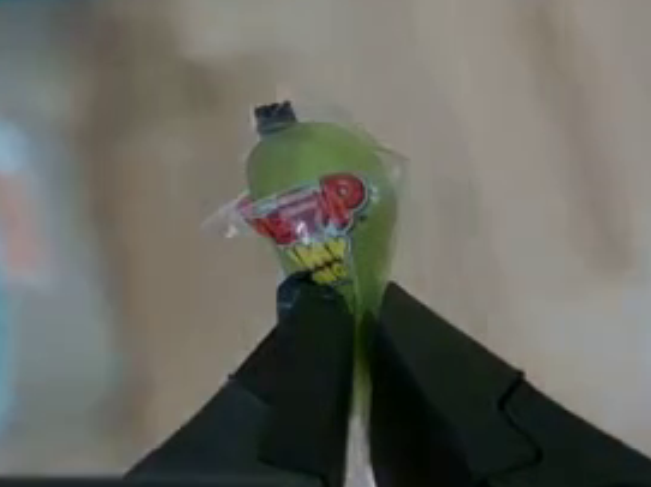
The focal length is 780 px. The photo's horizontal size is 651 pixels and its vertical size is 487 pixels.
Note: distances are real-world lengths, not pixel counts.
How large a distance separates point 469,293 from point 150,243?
0.113m

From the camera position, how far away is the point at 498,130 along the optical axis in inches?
9.91

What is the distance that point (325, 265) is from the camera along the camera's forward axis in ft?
0.351

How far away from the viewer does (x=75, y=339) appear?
0.779 ft

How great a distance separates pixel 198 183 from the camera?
276 mm

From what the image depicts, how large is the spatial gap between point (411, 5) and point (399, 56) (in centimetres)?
1.9

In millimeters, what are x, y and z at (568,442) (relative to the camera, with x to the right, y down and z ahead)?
(20, 16, 66)

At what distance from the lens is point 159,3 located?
296 millimetres

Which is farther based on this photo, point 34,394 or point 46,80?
point 46,80

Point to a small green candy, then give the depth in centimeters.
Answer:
[318, 202], 10.8 centimeters

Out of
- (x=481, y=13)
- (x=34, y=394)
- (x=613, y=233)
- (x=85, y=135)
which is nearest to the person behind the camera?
(x=34, y=394)

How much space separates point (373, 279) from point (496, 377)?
3.2 centimetres

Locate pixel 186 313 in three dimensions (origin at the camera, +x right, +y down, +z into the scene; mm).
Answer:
(-48, 23, 268)

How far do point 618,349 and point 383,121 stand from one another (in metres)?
0.102

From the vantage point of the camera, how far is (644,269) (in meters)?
0.233

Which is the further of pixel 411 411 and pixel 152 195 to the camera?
pixel 152 195

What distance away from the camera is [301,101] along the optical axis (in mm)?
272

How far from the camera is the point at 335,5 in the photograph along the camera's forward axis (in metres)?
0.276
